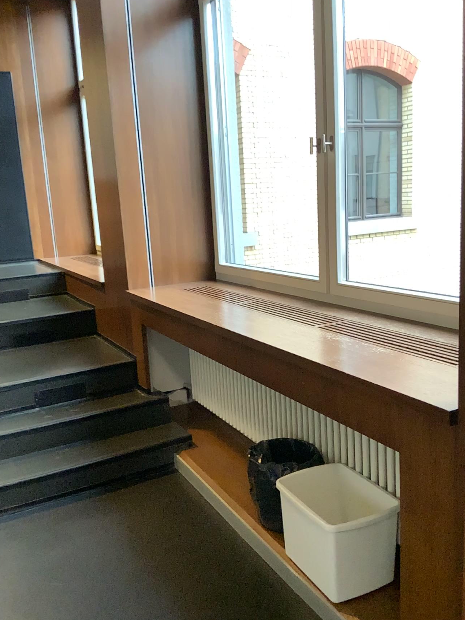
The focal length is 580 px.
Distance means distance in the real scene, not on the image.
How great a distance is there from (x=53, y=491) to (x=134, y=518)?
508 millimetres

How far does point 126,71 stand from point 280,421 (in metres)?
2.30

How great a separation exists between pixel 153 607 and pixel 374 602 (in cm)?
82

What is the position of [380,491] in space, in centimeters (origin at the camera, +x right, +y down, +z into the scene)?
(57, 70, 221)

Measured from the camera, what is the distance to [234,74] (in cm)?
383

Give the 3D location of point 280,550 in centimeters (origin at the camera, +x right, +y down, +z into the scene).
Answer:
(20, 102, 243)

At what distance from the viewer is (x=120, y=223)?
3.76 m

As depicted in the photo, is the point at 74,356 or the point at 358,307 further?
the point at 74,356

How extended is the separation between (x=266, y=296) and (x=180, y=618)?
1.64 meters

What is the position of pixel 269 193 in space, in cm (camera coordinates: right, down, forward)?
(26, -83, 410)

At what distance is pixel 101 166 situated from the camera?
369 centimetres

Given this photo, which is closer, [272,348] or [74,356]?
[272,348]

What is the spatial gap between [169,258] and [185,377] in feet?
2.63

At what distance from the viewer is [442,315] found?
2263mm

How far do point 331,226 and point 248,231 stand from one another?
1409 mm

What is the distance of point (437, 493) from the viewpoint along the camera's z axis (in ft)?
4.91

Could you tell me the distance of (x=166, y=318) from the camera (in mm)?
3065

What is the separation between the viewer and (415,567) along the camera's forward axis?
1.61 metres

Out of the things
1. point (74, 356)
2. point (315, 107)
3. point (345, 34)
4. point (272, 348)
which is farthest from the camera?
point (74, 356)

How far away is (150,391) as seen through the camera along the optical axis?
3.93 metres

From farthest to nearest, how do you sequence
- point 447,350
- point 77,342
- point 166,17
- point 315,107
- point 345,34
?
1. point 77,342
2. point 166,17
3. point 345,34
4. point 315,107
5. point 447,350

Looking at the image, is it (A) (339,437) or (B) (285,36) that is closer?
(A) (339,437)

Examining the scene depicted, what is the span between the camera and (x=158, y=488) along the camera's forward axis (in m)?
3.08
